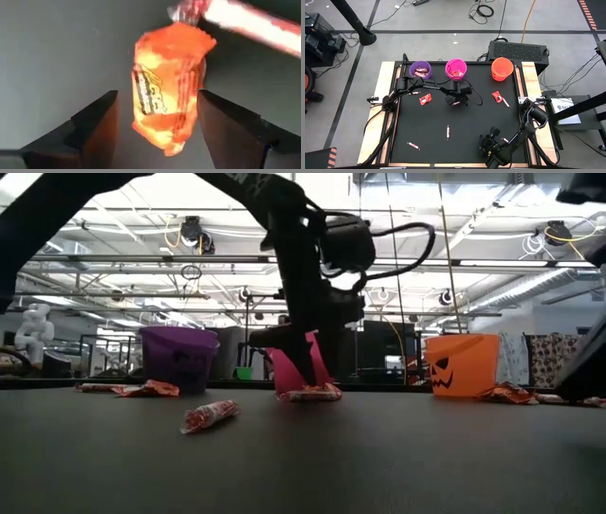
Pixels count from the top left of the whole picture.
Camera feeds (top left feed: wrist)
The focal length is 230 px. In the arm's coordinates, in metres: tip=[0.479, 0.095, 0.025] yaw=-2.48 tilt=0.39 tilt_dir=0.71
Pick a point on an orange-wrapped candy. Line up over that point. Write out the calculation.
Orange-wrapped candy: at (165, 92)
Spot straight below the gripper: (163, 99)
Error right in the picture ~ 0.000 m
Error up in the picture ~ 0.004 m
Picture right, in the arm's axes = (cos(yaw), sin(yaw)) = (cos(-2.48), sin(-2.48)) = (-0.789, -0.614)
Picture up, in the arm's axes = (-sin(yaw), cos(yaw)) = (0.614, -0.789)
Move = error right * picture right + error up * picture up = 0.000 * (-0.789, -0.614) + 0.004 * (0.614, -0.789) = (0.002, -0.003) m
Target = tip + move = (0.479, 0.095) + (0.002, -0.003) = (0.481, 0.092) m
Length of the move = sqrt(0.002**2 + (-0.003)**2) = 0.004 m
Lined up before moving (within 0.02 m)? 0.004 < 0.02, so yes
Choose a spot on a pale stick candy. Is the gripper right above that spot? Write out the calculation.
Pale stick candy: at (273, 33)
Spot straight below the gripper: (163, 99)
Error right in the picture ~ 0.042 m
Error up in the picture ~ 0.034 m
Picture right, in the arm's axes = (cos(yaw), sin(yaw)) = (cos(-2.48), sin(-2.48)) = (-0.789, -0.614)
Picture up, in the arm's axes = (-sin(yaw), cos(yaw)) = (0.614, -0.789)
Move = error right * picture right + error up * picture up = 0.042 * (-0.789, -0.614) + 0.034 * (0.614, -0.789) = (-0.012, -0.053) m
Target = tip + move = (0.479, 0.095) + (-0.012, -0.053) = (0.467, 0.042) m
Length of the move = sqrt((-0.012)**2 + (-0.053)**2) = 0.054 m
Lined up (within 0.02 m)? 0.054 >= 0.02, so no
